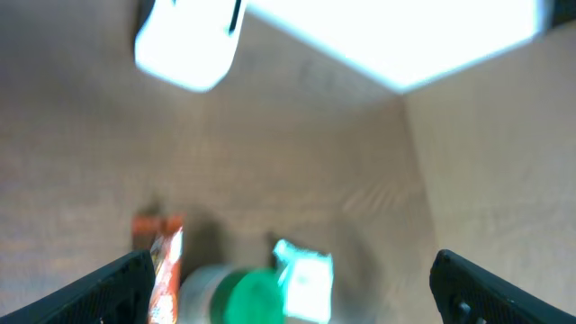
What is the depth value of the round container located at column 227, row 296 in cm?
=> 22.4 centimetres.
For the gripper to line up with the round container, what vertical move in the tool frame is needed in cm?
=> Down 11.9 centimetres.
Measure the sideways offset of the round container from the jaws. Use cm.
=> Left 4.8 centimetres.
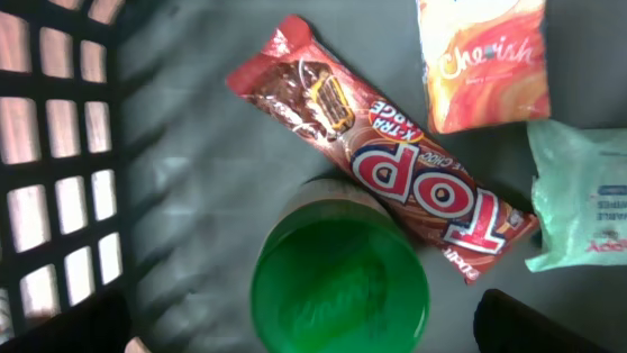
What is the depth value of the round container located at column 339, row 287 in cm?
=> 12.7 centimetres.
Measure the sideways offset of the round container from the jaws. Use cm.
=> Right 1.5 centimetres.
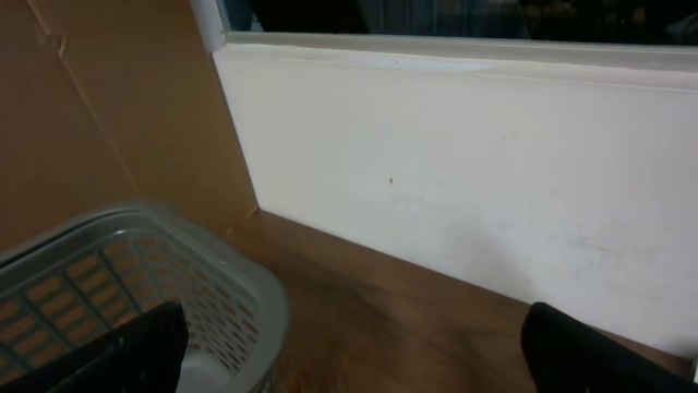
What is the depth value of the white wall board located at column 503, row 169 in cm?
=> 46.4 centimetres.
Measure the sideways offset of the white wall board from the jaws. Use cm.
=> Right 19.9 centimetres.
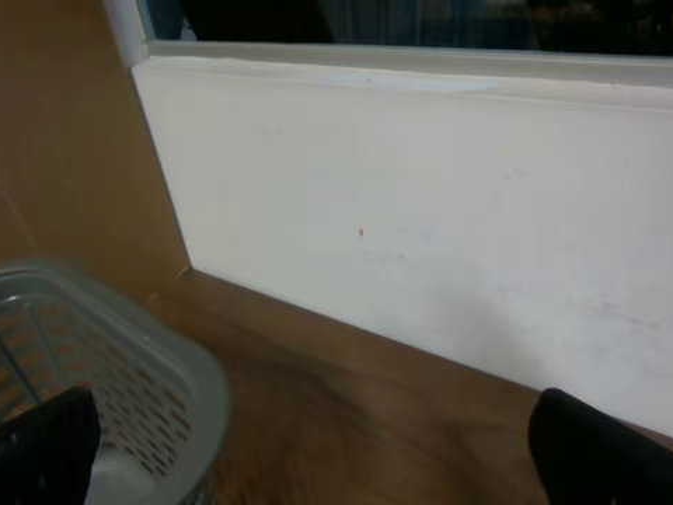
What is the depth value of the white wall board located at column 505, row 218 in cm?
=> 46.4 centimetres.
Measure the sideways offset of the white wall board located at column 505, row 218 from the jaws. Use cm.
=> Right 19.9 centimetres.
